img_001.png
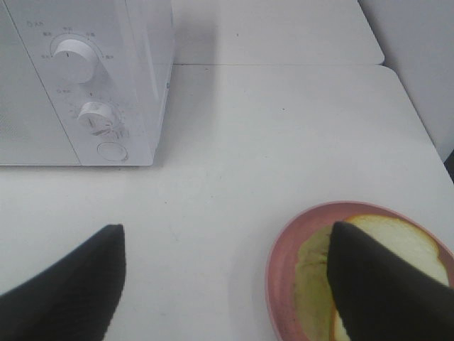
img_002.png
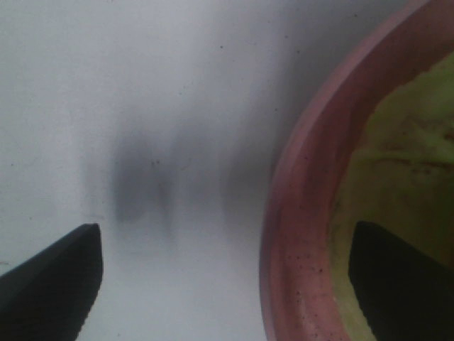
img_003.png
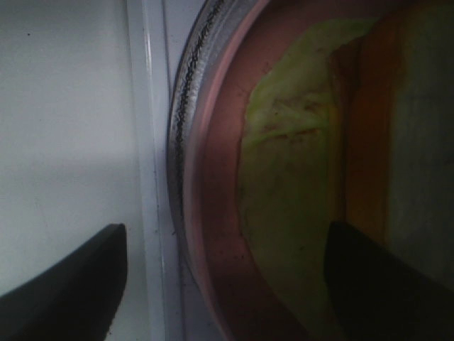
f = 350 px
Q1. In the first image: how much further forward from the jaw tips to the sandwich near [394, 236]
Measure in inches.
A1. 8.1 in.

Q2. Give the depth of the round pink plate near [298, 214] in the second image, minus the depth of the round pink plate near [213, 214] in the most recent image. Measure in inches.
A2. -1.0 in.

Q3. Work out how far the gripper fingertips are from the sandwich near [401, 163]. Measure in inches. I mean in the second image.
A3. 2.5 in.

